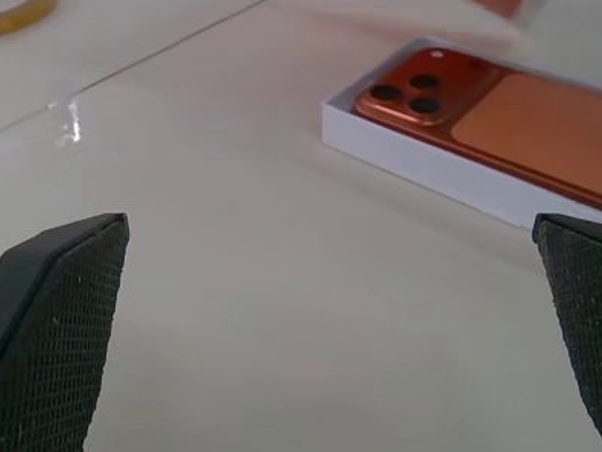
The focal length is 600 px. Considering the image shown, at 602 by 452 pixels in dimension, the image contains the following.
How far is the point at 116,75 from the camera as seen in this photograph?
33.2 cm

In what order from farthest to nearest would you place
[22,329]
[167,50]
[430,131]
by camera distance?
[167,50] → [430,131] → [22,329]

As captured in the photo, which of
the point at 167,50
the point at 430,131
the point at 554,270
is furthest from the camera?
the point at 167,50

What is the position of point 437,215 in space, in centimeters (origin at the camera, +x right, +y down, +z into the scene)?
(5.5, -0.5, 24.5)

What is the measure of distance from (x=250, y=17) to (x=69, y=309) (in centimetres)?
34.0

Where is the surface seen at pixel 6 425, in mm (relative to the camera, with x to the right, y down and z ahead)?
(-30, 20, 61)

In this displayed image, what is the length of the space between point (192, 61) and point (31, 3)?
142 millimetres

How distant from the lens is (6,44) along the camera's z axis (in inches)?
14.24

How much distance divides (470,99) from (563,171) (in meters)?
0.058

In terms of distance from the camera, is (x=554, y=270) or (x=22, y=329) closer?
(x=22, y=329)

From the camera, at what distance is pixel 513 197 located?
0.234m

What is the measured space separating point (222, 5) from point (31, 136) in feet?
0.571

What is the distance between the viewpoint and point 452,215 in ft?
0.804

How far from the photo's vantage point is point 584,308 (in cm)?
8.9

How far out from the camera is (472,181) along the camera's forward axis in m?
0.242

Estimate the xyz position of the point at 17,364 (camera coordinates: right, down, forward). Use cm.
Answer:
(-3.0, 1.4, 6.2)

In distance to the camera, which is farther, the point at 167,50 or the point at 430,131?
the point at 167,50

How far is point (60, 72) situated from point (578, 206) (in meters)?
0.276

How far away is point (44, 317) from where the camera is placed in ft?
0.225

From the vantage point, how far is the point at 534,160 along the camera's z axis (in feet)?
0.766

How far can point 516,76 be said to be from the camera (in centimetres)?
28.1

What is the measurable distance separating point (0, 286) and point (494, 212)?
0.207 m
